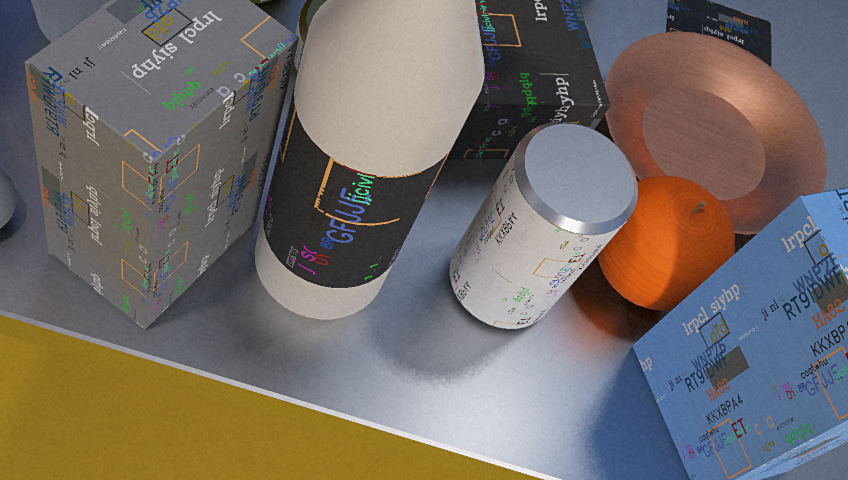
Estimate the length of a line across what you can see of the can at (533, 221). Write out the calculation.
True size ≈ 6.2 cm
Endpoints: (491, 190), (589, 263)
Size in the image = √((589 - 491)² + (263 - 190)²) = 122 px
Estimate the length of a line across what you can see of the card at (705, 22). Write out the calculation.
True size ≈ 8.5 cm
Endpoints: (667, 9), (770, 44)
Size in the image = √((770 - 667)² + (44 - 9)²) = 109 px
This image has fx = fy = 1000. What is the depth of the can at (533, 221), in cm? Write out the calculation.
Depth = focal length · true size / size in the image = 1000 · 6.2 / 122 = 50.8 cm
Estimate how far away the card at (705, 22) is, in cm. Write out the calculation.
Depth = focal length · true size / size in the image = 1000 · 8.5 / 109 = 78.0 cm
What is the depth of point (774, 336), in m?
0.48
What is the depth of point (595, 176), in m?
0.49
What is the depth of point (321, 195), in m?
0.45
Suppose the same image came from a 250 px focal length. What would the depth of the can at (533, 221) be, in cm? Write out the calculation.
Depth = focal length · true size / size in the image = 250 · 6.2 / 122 = 12.7 cm
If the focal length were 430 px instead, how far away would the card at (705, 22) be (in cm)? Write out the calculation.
Depth = focal length · true size / size in the image = 430 · 8.5 / 109 = 33.5 cm
